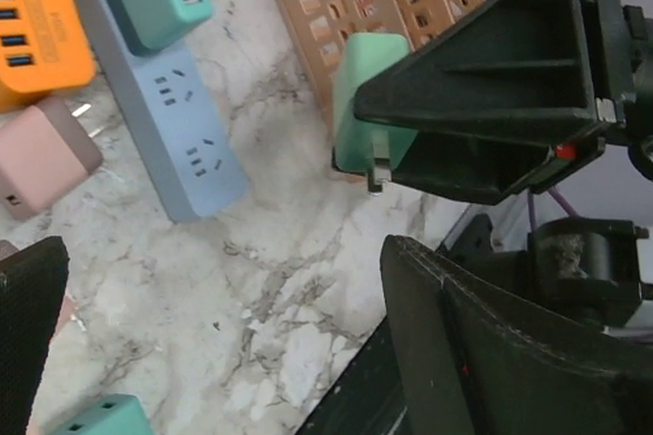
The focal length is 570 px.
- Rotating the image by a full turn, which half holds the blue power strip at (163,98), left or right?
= left
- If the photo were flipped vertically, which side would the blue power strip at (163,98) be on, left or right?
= left
